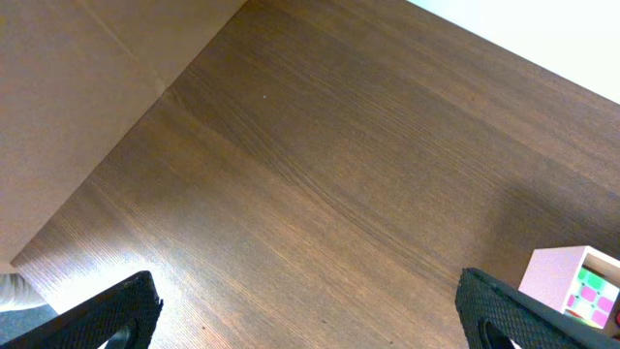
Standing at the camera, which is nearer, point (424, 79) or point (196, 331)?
point (196, 331)

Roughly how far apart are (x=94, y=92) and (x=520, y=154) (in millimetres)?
681

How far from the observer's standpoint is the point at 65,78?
430 mm

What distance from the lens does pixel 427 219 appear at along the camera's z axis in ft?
1.60

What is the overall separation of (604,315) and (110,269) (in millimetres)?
700

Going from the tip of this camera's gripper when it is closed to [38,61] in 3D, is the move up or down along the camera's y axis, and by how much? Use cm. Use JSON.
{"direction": "up", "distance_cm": 17.7}

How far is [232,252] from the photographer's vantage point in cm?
50.0

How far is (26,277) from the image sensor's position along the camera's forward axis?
51.8cm

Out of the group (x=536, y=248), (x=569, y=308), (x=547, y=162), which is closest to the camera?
(x=569, y=308)

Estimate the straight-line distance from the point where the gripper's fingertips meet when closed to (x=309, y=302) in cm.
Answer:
40.6

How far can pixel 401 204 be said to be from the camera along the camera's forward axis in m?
0.50

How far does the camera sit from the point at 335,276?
477mm

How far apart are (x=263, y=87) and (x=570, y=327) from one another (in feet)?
1.88

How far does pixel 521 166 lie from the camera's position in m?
0.50

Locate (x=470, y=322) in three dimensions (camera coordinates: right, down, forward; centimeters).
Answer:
(4.5, 4.2, 8.9)

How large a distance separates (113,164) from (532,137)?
0.72 meters

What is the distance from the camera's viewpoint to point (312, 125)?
551 millimetres

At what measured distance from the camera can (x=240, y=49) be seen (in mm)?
610

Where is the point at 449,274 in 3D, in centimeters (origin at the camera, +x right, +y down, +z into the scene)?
(20.4, 14.7, 46.4)

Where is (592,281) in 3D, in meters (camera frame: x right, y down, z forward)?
(0.354, 0.134, 0.393)

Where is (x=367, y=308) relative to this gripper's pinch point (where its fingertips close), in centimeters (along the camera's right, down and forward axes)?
(8.2, 16.2, 36.5)

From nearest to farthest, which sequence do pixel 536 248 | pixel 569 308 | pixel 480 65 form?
pixel 569 308
pixel 536 248
pixel 480 65

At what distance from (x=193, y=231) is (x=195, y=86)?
0.27m

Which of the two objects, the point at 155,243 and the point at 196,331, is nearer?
the point at 196,331

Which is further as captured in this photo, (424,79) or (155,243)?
(424,79)

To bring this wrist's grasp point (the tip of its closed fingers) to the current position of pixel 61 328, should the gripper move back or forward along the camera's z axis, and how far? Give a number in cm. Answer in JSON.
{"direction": "back", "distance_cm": 3.4}

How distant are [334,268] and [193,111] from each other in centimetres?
37.7
